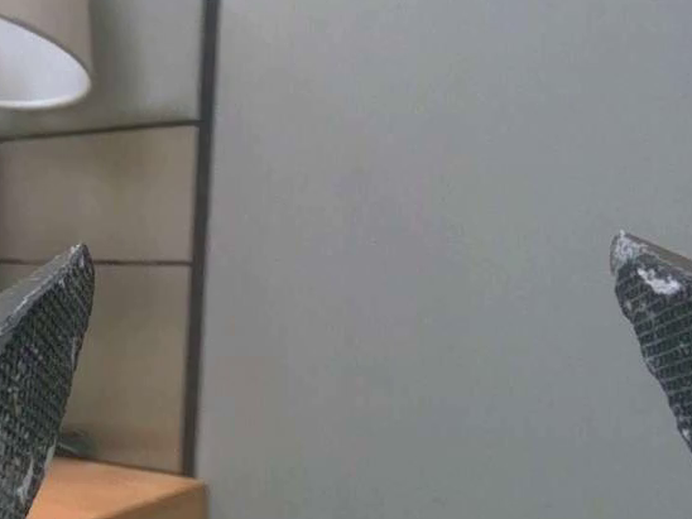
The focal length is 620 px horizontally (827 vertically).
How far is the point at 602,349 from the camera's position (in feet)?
1.754

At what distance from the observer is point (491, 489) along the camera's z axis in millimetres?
549

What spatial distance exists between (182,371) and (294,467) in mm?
151

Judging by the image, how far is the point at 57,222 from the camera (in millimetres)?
724

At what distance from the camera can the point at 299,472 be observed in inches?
23.75

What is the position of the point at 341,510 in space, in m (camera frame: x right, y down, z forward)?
(-0.006, 0.178, 0.585)

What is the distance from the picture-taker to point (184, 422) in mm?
654

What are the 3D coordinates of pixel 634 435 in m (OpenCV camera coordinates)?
(0.234, 0.107, 0.521)

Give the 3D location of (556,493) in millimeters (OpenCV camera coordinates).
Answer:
(175, 147, 534)

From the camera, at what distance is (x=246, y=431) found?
626 mm

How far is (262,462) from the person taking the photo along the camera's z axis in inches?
24.32

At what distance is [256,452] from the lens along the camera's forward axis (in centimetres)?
62.1

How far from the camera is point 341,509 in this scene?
0.585m
